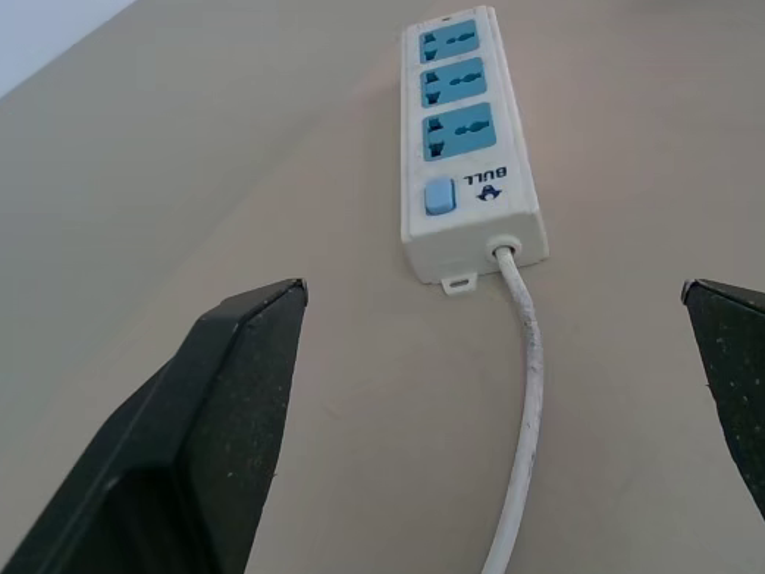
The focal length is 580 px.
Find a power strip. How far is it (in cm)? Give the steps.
Pixel: (469, 188)
Edge pixels: (403, 164), (523, 138)
Size in pixels = sqrt((523 - 403)^2 + (164 - 138)^2) = 123 px
Real size: about 5.2 cm
Depth = focal length * real size / size in pixels = 580 * 5.2 / 123 = 24.5 cm
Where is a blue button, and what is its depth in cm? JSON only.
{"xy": [439, 190], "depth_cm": 23.1}
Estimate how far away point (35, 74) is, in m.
0.559
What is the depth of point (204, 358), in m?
0.068
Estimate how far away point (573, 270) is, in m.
0.238
